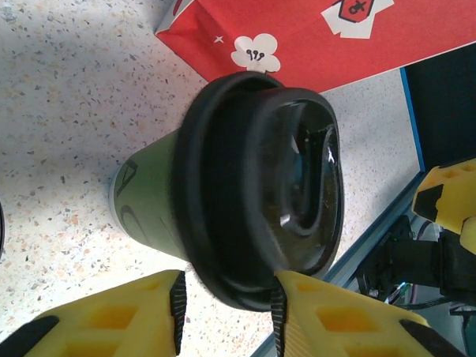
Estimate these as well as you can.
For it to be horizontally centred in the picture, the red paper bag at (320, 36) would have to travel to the left.
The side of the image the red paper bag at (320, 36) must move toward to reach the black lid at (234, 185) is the left.
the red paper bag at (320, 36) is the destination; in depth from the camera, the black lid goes farther
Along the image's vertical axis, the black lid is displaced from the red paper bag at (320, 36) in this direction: down.
